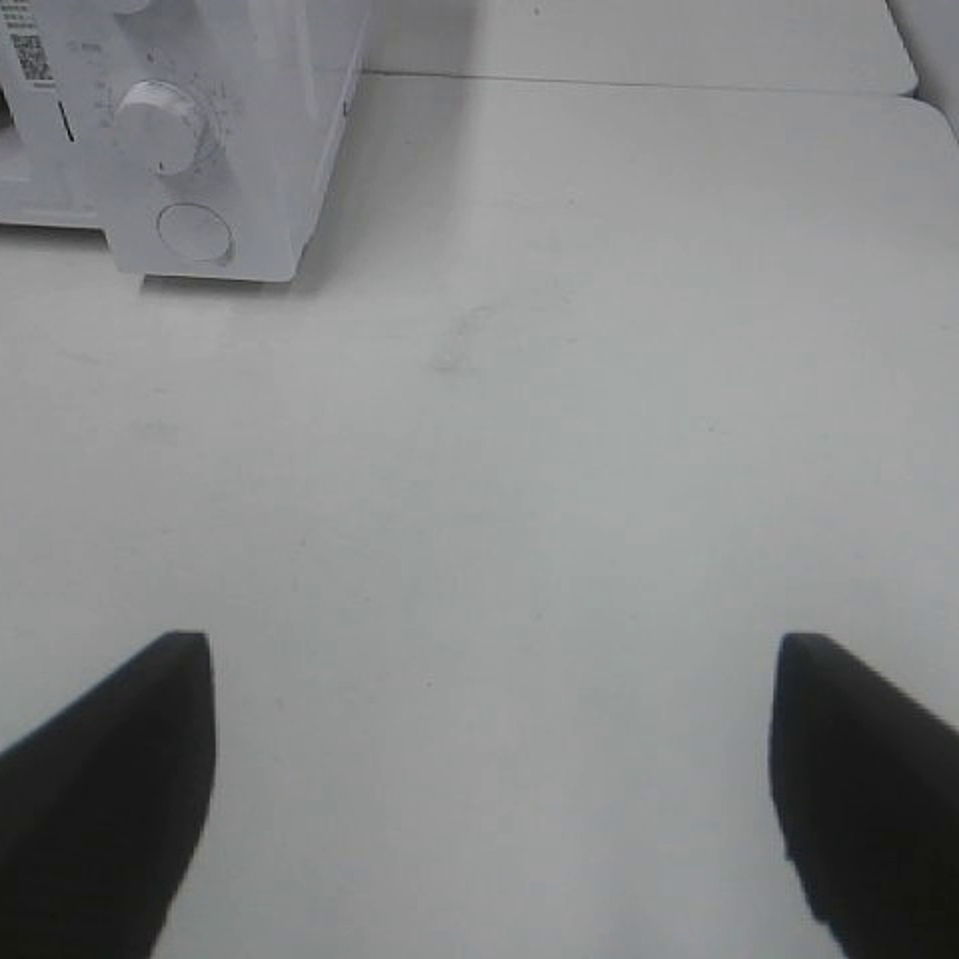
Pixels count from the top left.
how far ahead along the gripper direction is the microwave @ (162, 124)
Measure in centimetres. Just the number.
35.8
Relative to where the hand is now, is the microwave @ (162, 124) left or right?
left
